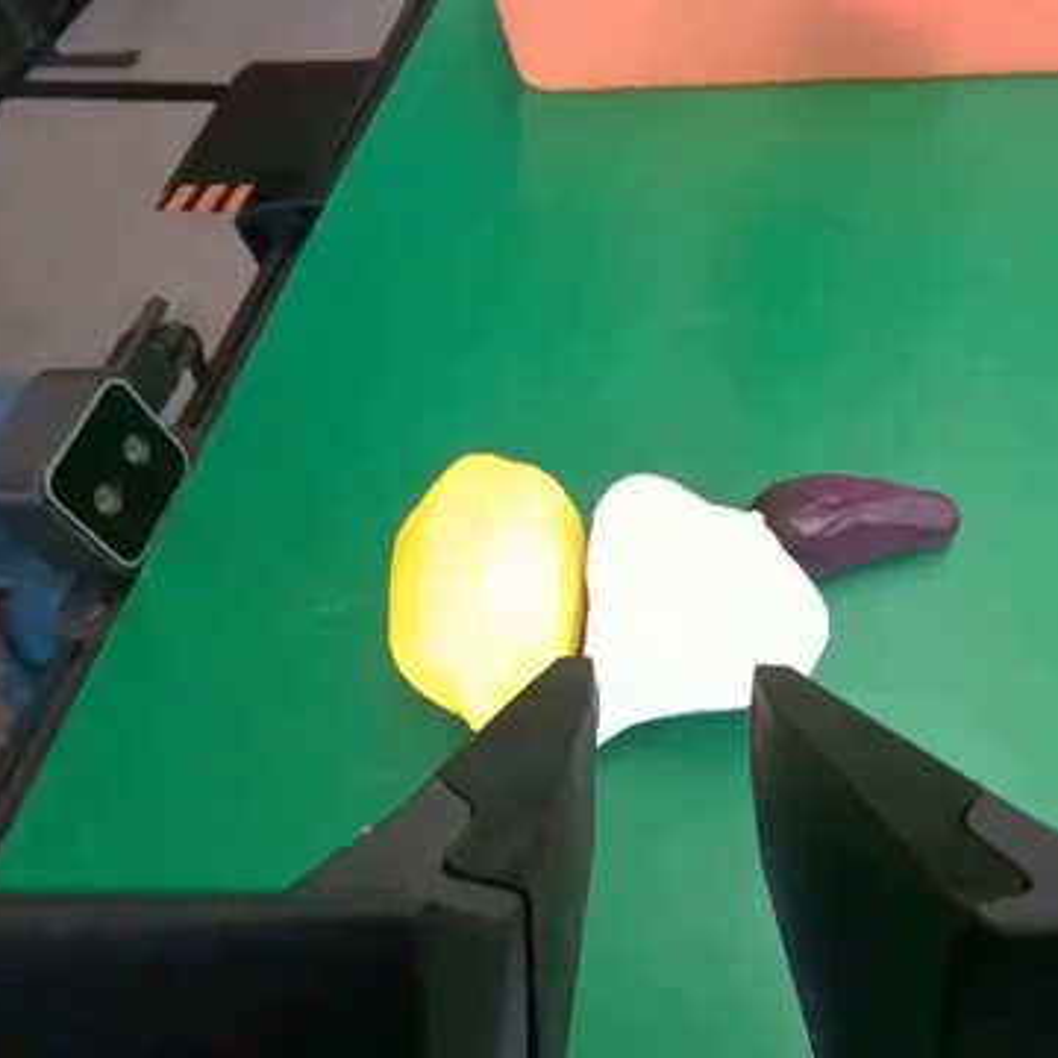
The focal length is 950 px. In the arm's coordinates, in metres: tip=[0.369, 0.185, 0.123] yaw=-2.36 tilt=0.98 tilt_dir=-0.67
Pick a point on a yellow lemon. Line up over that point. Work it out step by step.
Yellow lemon: at (486, 548)
Going straight down, the gripper lands at: (738, 935)
Error right in the image ≈ -0.047 m
Error up in the image ≈ 0.073 m
Image right, in the arm's axes = (cos(yaw), sin(yaw)) = (cos(-2.36), sin(-2.36)) = (-0.710, -0.704)
Image up, in the arm's axes = (-sin(yaw), cos(yaw)) = (0.704, -0.710)
Move = error right · image right + error up · image up = -0.047 · (-0.710, -0.704) + 0.073 · (0.704, -0.710) = (0.085, -0.019) m
Goal = tip + move = (0.369, 0.185) + (0.085, -0.019) = (0.454, 0.166) m
Distance to move = √(0.085² + (-0.019)²) = 0.087 m
Lined up before moving (within 0.02 m)? 0.087 ≥ 0.02, so no
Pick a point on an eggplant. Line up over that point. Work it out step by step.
Eggplant: at (844, 518)
Going straight down, the gripper lands at: (738, 935)
Error right in the image ≈ 0.036 m
Error up in the image ≈ 0.094 m
Image right, in the arm's axes = (cos(yaw), sin(yaw)) = (cos(-2.36), sin(-2.36)) = (-0.710, -0.704)
Image up, in the arm's axes = (-sin(yaw), cos(yaw)) = (0.704, -0.710)
Move = error right · image right + error up · image up = 0.036 · (-0.710, -0.704) + 0.094 · (0.704, -0.710) = (0.041, -0.092) m
Goal = tip + move = (0.369, 0.185) + (0.041, -0.092) = (0.410, 0.093) m
Distance to move = √(0.041² + (-0.092)²) = 0.101 m
Lined up before moving (within 0.02 m)? 0.101 ≥ 0.02, so no
